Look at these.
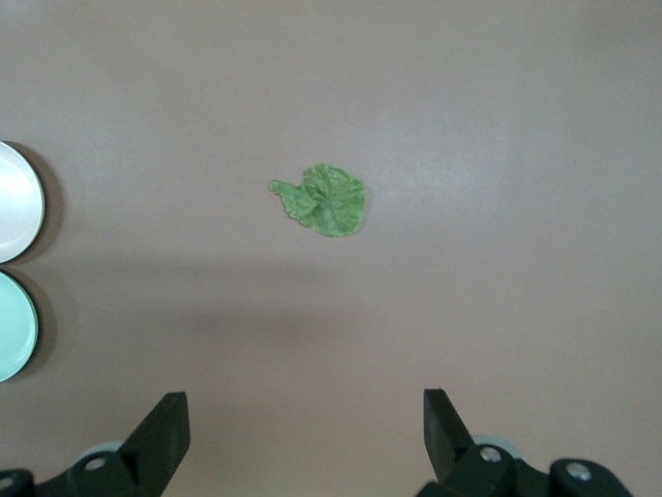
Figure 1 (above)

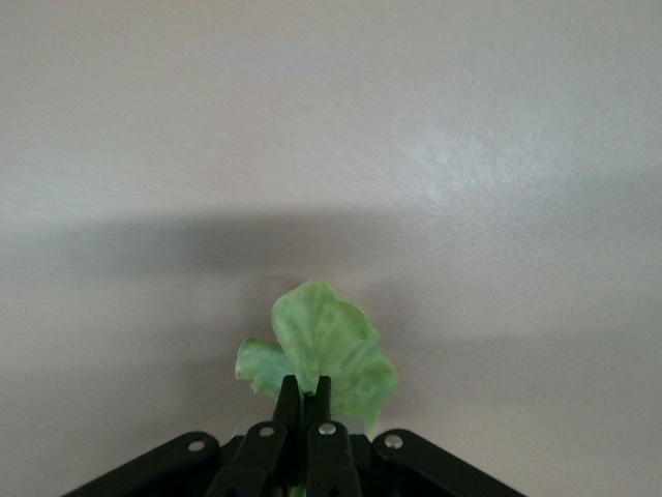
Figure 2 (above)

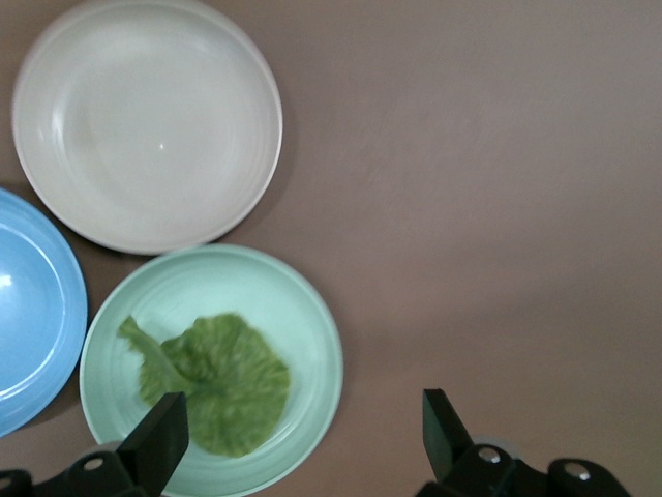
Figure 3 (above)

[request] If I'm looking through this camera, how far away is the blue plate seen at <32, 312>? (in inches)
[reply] 12.4
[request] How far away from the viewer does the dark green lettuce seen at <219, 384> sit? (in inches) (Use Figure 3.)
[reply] 12.6
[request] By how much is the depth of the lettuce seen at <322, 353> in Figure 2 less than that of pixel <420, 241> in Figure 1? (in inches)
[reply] 17.7
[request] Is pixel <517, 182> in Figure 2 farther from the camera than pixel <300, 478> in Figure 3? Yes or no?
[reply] no
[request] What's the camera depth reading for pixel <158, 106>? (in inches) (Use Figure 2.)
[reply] 7.4
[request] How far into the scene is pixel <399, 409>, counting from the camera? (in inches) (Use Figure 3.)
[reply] 13.9
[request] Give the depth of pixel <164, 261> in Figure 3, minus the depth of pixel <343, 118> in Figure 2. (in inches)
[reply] 4.8
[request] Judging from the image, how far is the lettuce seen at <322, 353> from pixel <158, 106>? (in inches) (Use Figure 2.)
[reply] 5.4
